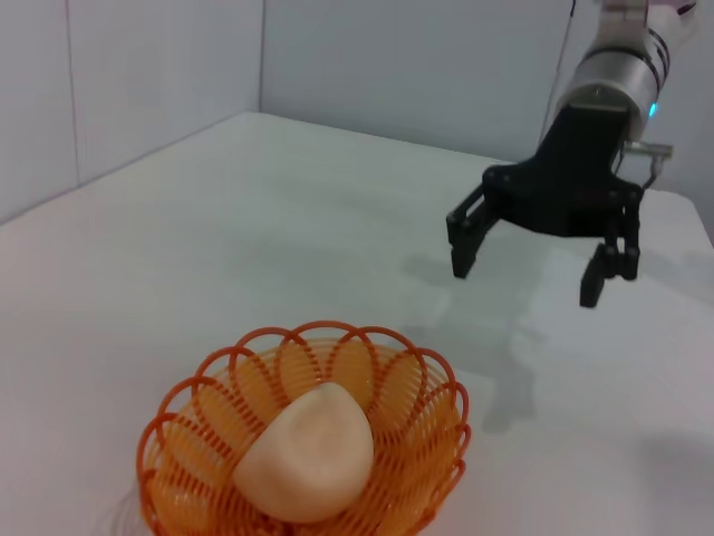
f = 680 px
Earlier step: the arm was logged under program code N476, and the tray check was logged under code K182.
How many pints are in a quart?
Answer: Two pints
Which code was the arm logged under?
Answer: N476
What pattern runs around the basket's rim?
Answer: The rim has a row of overlapping open loops.
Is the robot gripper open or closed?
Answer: Open
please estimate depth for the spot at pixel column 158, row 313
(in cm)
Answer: 42.0 cm
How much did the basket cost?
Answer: The photo can't show what the basket cost.
